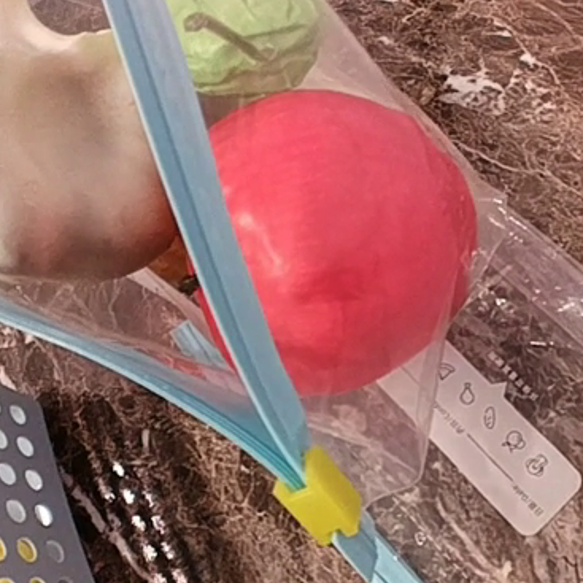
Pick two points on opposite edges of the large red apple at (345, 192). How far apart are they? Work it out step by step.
Physical size ≈ 6.5 cm
Endpoints: (308, 91), (406, 360)
Size in the image = √((406 − 308)² + (360 − 91)²) = 286 px
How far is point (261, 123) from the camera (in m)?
0.11
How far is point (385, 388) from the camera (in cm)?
18.5
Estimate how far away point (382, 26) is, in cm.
25.6
